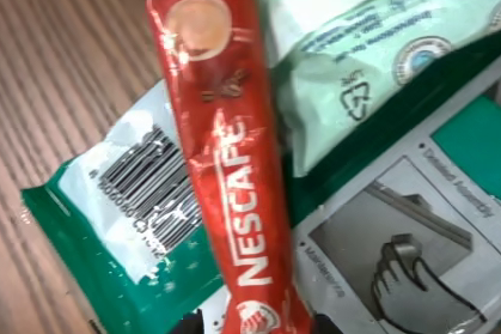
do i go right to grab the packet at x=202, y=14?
No.
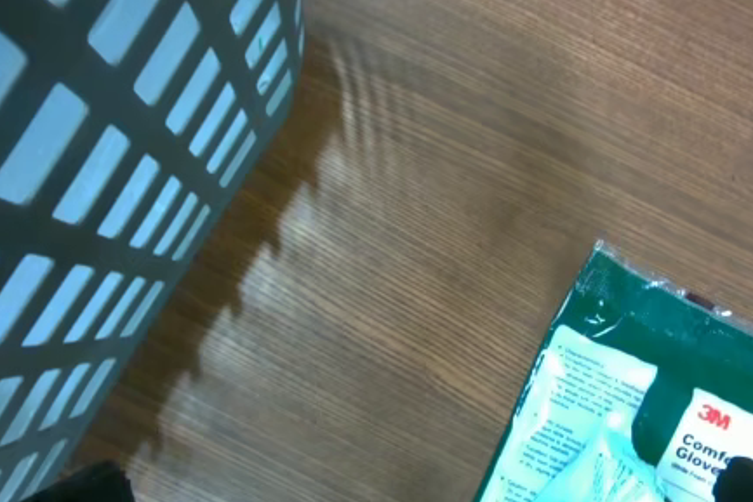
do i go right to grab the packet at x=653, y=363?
Yes.
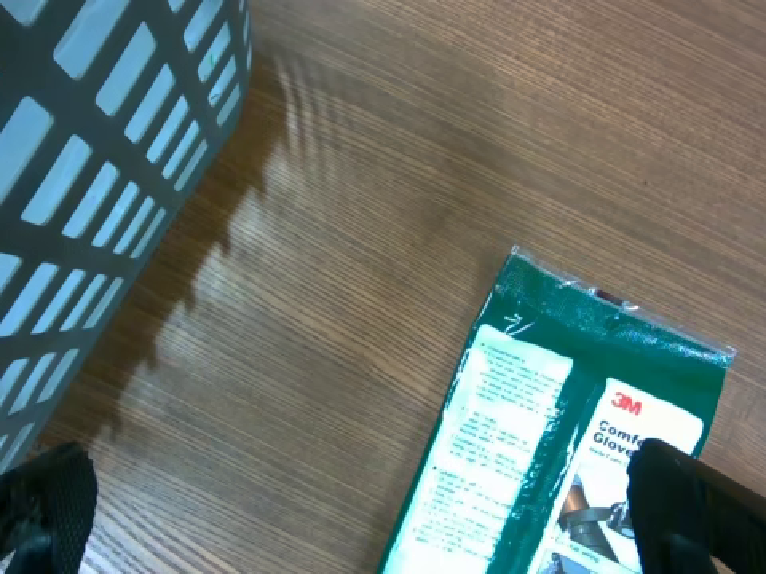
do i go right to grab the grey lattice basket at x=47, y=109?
No.
